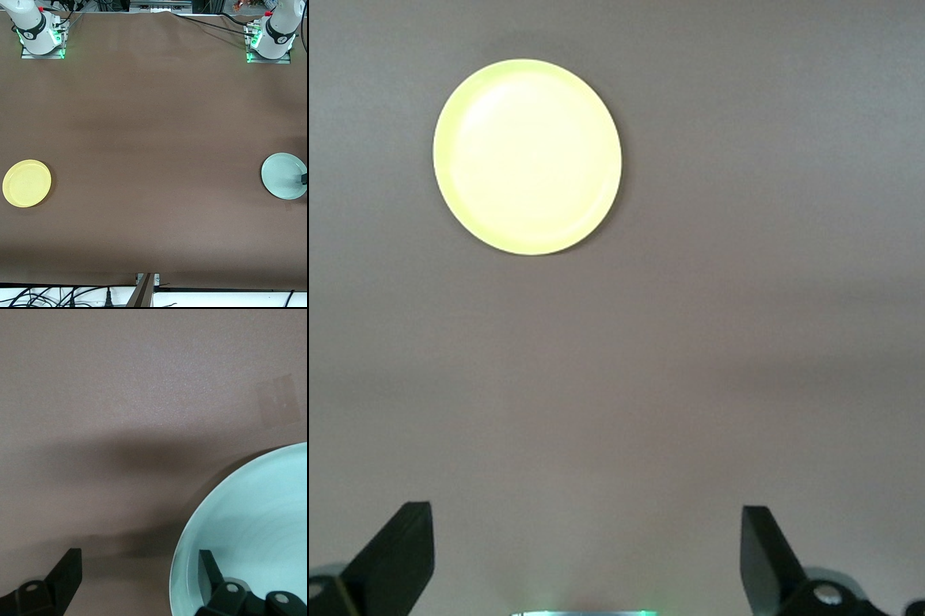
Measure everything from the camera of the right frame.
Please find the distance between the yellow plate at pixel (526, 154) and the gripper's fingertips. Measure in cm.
44.1 cm

